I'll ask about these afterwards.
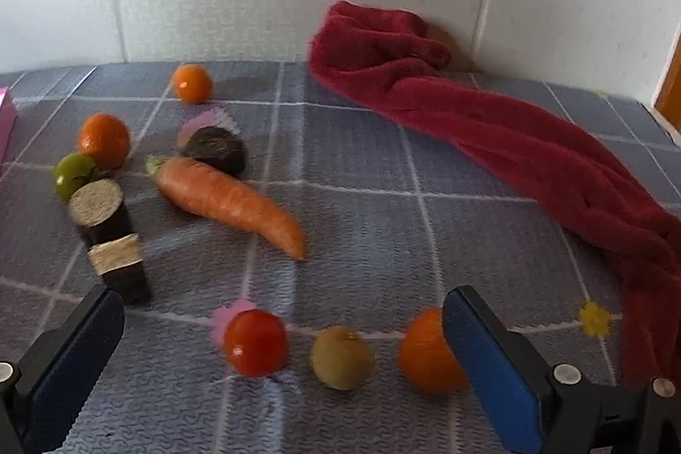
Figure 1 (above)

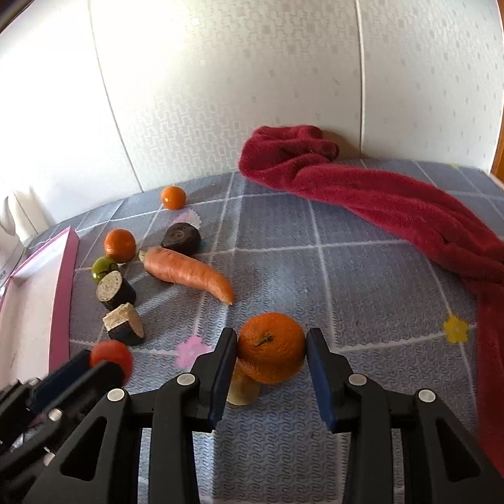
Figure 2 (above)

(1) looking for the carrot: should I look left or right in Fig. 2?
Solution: left
